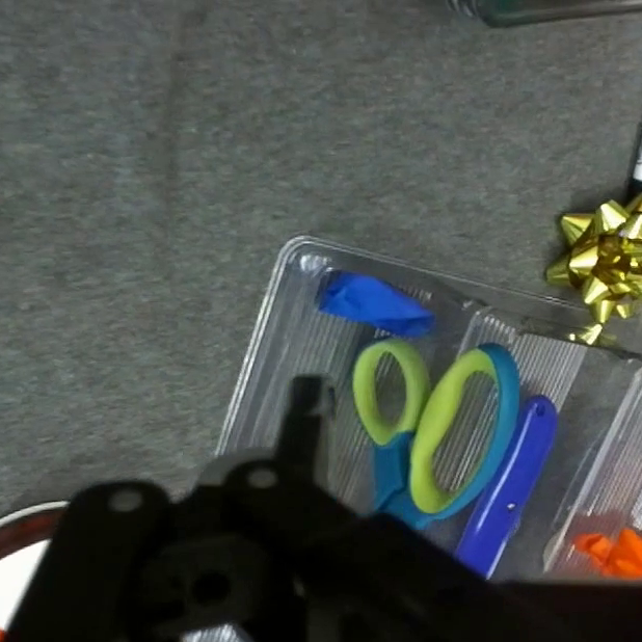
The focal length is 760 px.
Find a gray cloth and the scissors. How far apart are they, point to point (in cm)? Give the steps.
Gray cloth: pixel (54, 126), depth ≈ 26.5 cm
Scissors: pixel (415, 500), depth ≈ 33.4 cm
Gap across the image ≈ 19.3 cm
Depth gap = 33.4 − 26.5 = 6.9 cm
Distance = √(gap across the image² + depth gap²) = √(19.3² + 6.9²) = 20.5 cm
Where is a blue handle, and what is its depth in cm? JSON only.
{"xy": [492, 520], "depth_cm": 38.7}
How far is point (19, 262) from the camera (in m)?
0.276
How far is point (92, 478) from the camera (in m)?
0.325
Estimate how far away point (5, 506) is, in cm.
31.1
